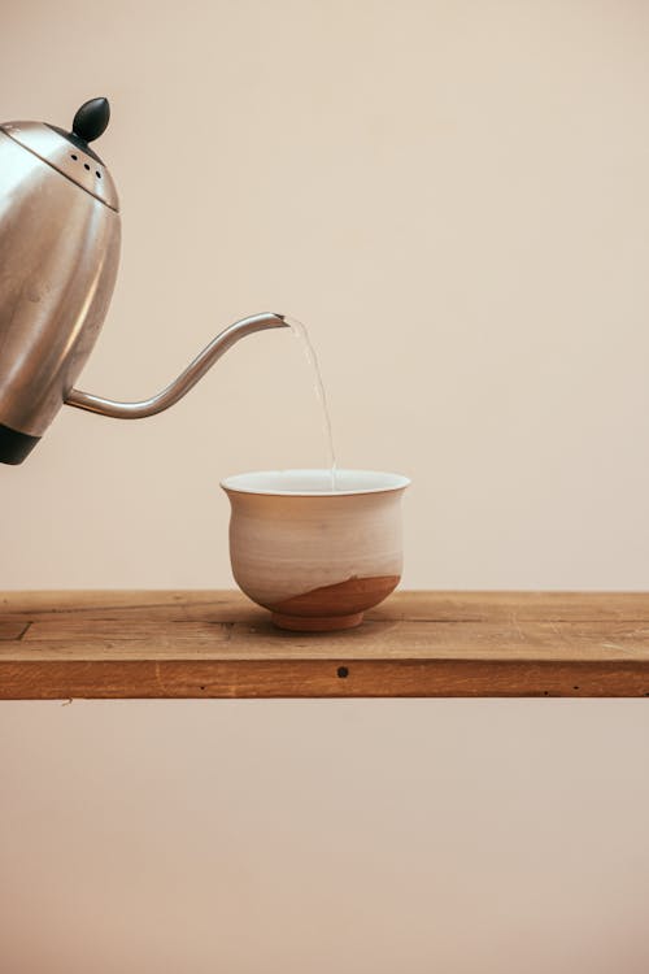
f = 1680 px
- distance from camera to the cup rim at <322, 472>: 94.3 centimeters
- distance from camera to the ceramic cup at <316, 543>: 86.4 centimeters
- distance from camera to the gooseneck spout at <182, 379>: 89.6 centimeters
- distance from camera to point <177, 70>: 125.2 centimeters
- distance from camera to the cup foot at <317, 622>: 88.8 centimeters
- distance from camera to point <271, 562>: 87.0 centimeters
